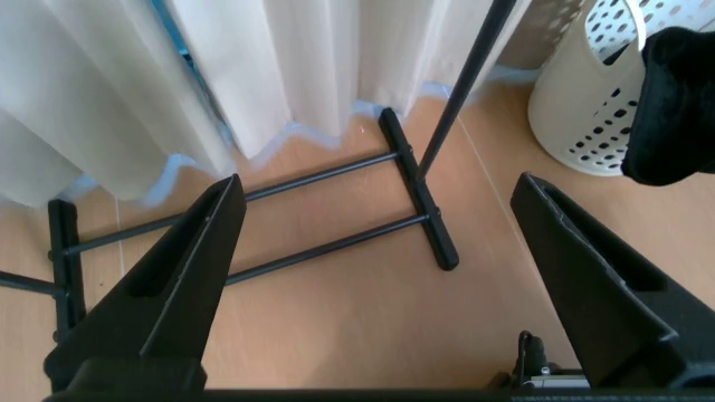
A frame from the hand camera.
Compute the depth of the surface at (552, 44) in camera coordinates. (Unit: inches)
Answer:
about 34.4 inches
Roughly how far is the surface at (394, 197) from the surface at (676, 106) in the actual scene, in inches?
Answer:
about 20.3 inches
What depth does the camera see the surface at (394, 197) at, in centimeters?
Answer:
about 85.3 centimeters
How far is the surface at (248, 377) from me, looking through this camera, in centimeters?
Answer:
about 69.9 centimeters
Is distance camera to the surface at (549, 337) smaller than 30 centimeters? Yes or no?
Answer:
no
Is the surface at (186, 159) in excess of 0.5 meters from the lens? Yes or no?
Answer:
yes
